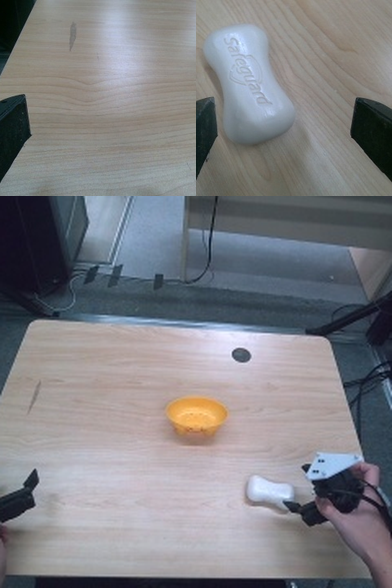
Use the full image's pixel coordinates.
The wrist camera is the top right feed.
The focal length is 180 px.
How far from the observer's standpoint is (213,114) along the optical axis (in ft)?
0.290

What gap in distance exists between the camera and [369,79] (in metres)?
0.173

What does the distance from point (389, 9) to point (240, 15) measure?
0.520 ft

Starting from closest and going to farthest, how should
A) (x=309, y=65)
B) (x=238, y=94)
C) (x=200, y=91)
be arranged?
(x=238, y=94) → (x=200, y=91) → (x=309, y=65)

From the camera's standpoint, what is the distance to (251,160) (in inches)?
5.10

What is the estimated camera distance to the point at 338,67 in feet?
0.557

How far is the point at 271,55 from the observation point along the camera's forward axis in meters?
0.159

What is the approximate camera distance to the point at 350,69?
0.563 ft

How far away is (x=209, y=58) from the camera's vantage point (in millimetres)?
125

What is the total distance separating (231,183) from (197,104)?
72 mm

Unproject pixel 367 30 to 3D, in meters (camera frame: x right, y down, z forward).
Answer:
(0.073, -0.068, 0.190)

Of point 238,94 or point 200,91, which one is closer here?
point 238,94

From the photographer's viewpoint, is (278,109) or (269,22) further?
(269,22)

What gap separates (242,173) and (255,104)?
5.4 centimetres

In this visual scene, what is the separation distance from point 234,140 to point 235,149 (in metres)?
0.018

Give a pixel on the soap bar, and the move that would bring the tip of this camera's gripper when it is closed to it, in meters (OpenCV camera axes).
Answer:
[250,87], offset (-0.023, -0.013, 0.004)

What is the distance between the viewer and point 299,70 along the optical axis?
160 millimetres

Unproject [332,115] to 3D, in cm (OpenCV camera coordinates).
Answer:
(3.1, 1.5, 15.4)

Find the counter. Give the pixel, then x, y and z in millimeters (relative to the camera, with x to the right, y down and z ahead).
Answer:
(350, 49), at (53, -47, 179)
